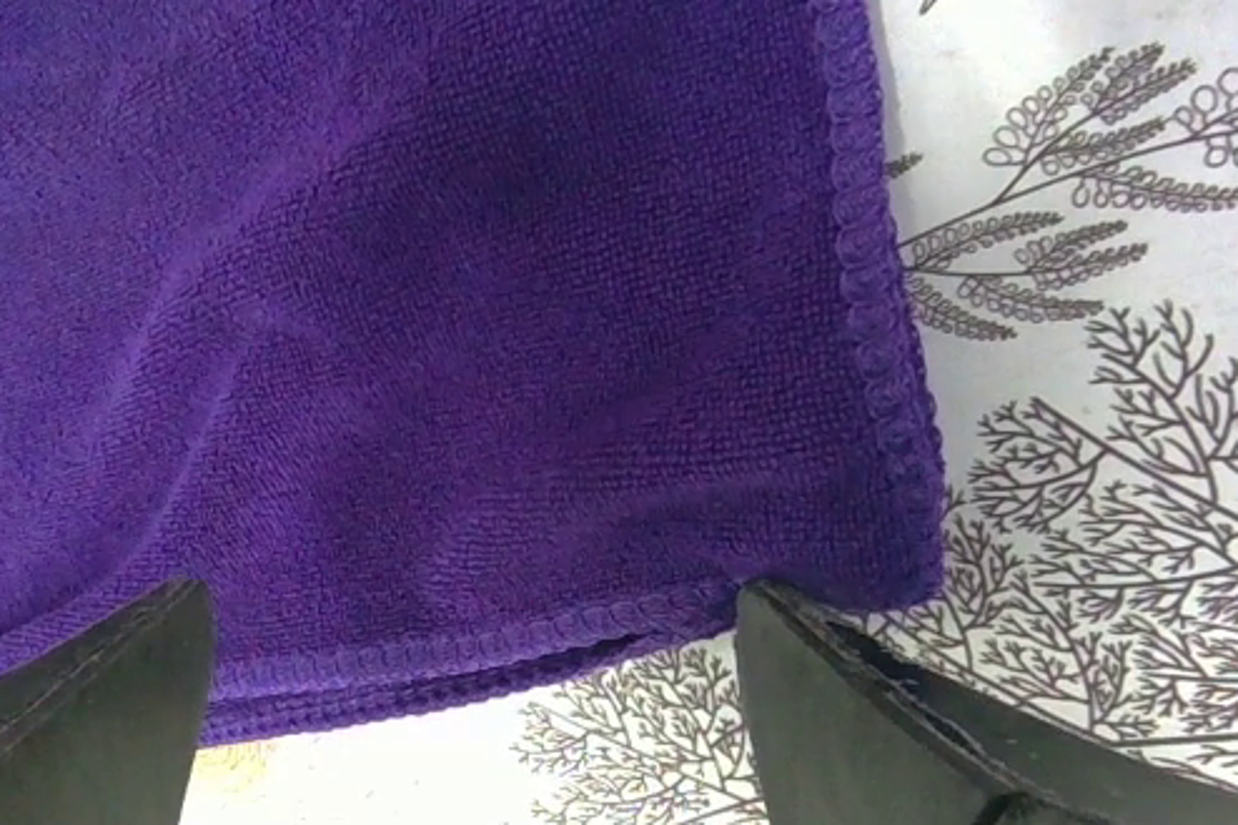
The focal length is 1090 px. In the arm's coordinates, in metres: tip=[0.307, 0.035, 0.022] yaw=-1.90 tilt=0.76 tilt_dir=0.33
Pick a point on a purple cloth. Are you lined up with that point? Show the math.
Purple cloth: pixel (317, 272)
Spot straight below the gripper: (536, 553)
Offset right in the picture ~ -0.035 m
Offset up in the picture ~ 0.041 m
Picture right, in the arm's axes = (cos(yaw), sin(yaw)) = (cos(-1.90), sin(-1.90)) = (-0.323, -0.946)
Picture up, in the arm's axes = (-sin(yaw), cos(yaw)) = (0.946, -0.323)
Move = offset right * picture right + offset up * picture up = -0.035 * (-0.323, -0.946) + 0.041 * (0.946, -0.323) = (0.050, 0.020) m
Goal = tip + move = (0.307, 0.035) + (0.050, 0.020) = (0.357, 0.055) m
Length of the move = sqrt(0.050**2 + 0.020**2) = 0.054 m
Lined up (within 0.02 m)? 0.054 >= 0.02, so no
